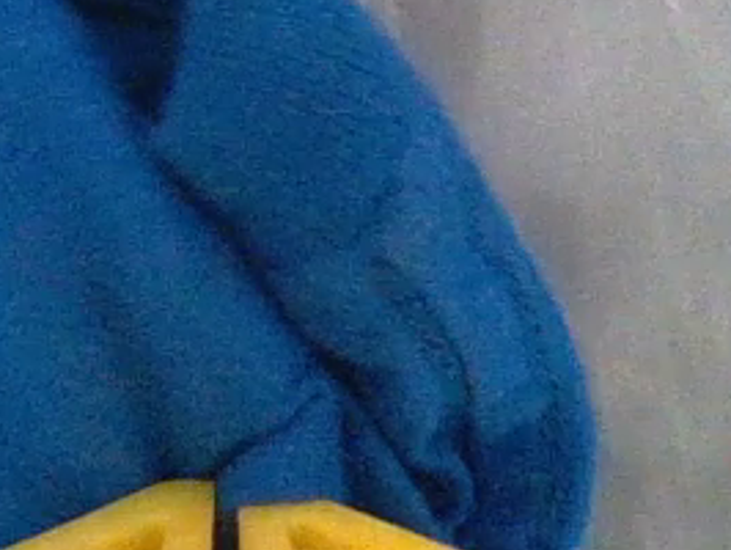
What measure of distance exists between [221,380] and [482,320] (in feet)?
0.07

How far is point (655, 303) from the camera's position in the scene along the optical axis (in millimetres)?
101

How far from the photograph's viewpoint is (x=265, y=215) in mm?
91

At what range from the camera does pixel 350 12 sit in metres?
0.09

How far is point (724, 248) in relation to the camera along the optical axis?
0.10m

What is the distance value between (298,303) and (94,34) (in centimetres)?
3.0

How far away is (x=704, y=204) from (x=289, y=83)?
38mm

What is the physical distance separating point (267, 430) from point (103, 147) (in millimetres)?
28

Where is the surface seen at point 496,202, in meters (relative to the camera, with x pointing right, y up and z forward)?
(0.011, 0.006, 0.095)

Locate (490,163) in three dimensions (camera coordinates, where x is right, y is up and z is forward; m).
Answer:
(0.011, 0.010, 0.096)

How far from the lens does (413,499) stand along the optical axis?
3.80 inches

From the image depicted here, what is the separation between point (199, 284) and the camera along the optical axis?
0.09 meters

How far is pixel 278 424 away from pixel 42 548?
0.02 meters

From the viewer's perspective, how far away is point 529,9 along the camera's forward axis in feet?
0.30

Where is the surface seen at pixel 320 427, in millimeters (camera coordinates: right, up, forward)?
(-4, -13, 95)

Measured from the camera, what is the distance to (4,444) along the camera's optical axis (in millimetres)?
96

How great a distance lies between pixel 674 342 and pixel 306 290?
0.03 meters

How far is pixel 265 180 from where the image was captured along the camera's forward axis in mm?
90
